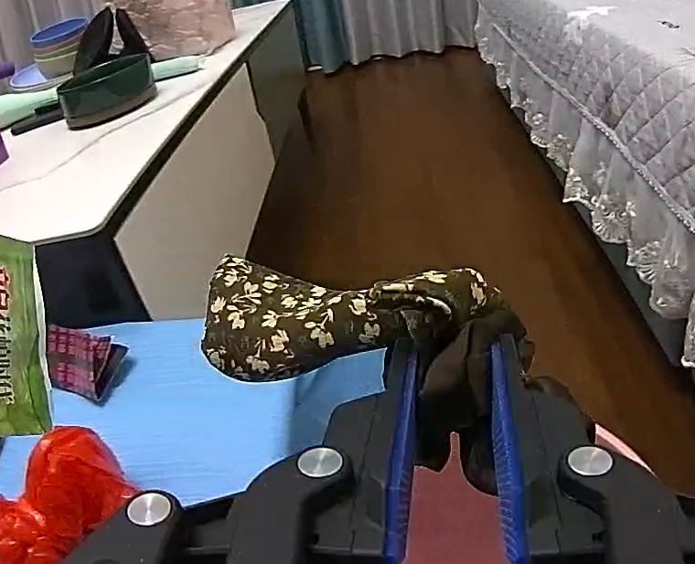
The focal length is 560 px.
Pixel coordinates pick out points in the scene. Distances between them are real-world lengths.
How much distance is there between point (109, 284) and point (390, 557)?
1.407 feet

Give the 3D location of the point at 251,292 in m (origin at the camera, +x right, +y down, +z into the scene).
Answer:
(-0.025, 0.003, 0.148)

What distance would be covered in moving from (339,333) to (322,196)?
3.790 feet

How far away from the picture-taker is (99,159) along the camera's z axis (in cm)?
55.0

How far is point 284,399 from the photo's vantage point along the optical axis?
1.218 feet

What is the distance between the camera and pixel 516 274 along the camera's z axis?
2.971ft

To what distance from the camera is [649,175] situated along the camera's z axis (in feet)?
1.766

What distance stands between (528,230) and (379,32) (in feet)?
4.530

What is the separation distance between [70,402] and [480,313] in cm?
39.4

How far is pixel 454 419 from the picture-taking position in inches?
4.51

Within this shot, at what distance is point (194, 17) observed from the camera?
2.775ft

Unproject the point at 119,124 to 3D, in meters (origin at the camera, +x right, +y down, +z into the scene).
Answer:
(-0.290, -0.184, 0.639)

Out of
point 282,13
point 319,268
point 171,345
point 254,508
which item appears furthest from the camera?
point 282,13

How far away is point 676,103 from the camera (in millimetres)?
454

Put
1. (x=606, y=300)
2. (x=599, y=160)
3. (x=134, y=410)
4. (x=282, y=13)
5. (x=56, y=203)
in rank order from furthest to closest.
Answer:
(x=282, y=13) → (x=606, y=300) → (x=599, y=160) → (x=56, y=203) → (x=134, y=410)

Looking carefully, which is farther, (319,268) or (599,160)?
(319,268)

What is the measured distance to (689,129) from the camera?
437 millimetres

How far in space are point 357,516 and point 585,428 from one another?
0.136ft

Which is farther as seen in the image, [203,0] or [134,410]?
[203,0]

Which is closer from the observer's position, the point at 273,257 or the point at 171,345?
the point at 171,345

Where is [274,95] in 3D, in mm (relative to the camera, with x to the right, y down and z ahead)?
(-153, -364, 1069)

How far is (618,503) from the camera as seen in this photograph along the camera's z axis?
0.067 meters

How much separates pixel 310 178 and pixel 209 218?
28.36 inches
